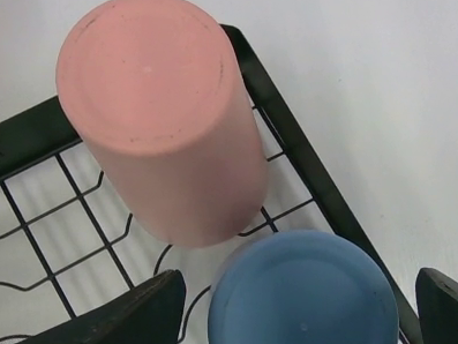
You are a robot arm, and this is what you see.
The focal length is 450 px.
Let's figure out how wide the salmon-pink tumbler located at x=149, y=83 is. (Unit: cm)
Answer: Roughly 6.1 cm.
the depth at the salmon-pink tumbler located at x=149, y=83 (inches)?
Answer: I'd say 5.8 in.
